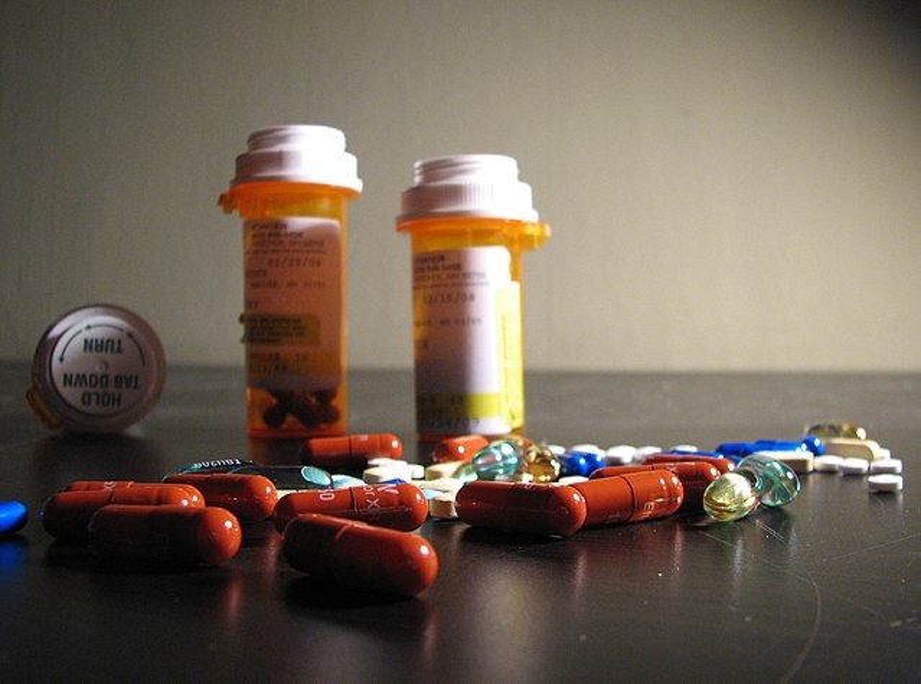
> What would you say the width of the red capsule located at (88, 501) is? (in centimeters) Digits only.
0.8
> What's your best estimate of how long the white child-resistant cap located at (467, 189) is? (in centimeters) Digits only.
2.9
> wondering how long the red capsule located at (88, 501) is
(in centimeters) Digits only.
2.4
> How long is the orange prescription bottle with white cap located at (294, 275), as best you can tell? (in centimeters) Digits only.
7.4
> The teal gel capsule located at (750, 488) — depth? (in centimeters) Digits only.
25.2
